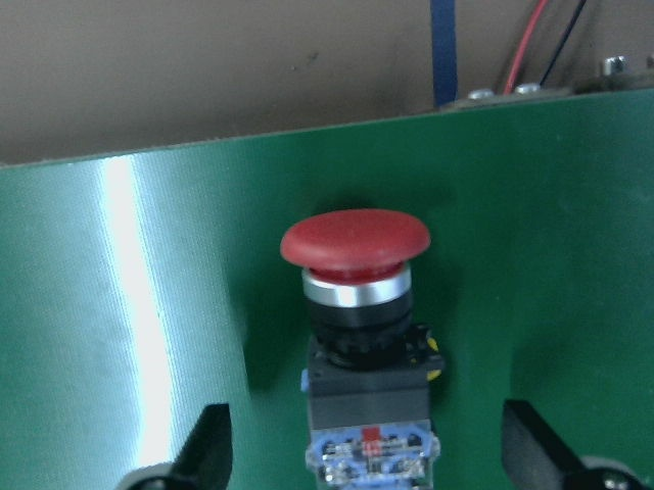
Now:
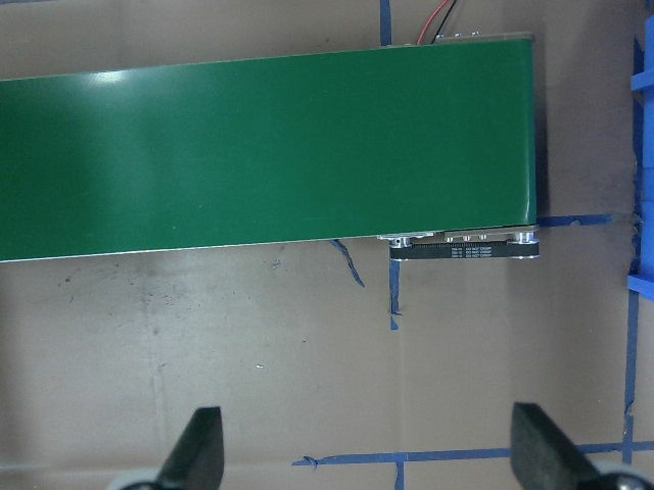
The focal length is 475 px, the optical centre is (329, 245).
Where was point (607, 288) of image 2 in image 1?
out of view
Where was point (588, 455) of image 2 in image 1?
on the gripper
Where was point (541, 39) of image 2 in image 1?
out of view
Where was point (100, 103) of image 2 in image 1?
out of view
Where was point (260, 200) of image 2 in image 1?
hidden
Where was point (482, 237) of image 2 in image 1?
out of view
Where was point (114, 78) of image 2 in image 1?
out of view
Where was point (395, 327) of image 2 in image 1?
out of view
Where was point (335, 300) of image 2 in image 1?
out of view
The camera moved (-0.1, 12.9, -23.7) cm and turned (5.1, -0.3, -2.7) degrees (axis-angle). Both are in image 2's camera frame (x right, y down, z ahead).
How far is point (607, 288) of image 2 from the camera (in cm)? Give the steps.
In image 1: out of view, so can't triangulate
Depth: about 46.9 cm
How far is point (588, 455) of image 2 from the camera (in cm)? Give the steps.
In image 1: it moves with the camera, so can't triangulate
Depth: about 49.1 cm
